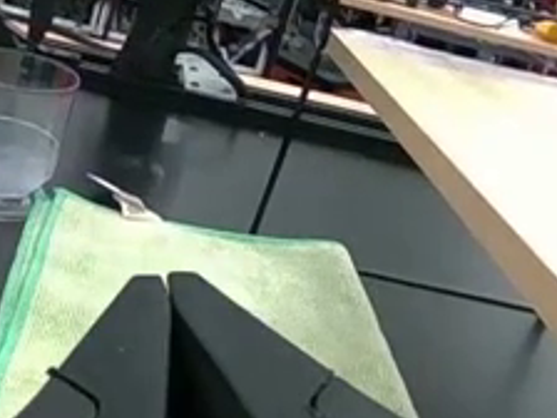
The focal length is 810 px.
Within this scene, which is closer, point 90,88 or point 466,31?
point 90,88

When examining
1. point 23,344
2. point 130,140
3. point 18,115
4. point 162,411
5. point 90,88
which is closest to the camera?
point 162,411

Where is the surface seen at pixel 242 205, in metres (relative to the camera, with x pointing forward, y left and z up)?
(0.576, 0.027, 0.003)

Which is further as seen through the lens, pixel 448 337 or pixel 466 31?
pixel 466 31

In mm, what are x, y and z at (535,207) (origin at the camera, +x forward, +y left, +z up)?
(276, -77, 1)

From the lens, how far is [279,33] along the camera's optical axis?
2.393 metres

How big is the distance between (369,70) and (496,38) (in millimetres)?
2114

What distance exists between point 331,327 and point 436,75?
14.0 cm

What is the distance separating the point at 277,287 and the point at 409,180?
303 millimetres

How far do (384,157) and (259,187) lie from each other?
193mm

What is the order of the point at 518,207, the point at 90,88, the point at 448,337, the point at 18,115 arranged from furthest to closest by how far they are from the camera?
the point at 90,88 > the point at 448,337 > the point at 18,115 > the point at 518,207

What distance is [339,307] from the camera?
18.52 inches

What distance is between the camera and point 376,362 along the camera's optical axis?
0.435 meters

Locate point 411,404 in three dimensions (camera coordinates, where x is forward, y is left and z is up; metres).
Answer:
(0.414, -0.060, -0.092)

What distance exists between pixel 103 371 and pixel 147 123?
1.982 ft

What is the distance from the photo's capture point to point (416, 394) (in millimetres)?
437

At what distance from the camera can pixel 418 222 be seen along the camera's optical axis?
657 mm

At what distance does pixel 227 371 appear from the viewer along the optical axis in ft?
0.252

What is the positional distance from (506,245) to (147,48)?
0.503 meters

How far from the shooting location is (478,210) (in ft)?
0.894

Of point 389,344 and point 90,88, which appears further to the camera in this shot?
point 90,88

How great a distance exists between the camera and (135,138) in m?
0.626

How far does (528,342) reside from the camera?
0.532 m
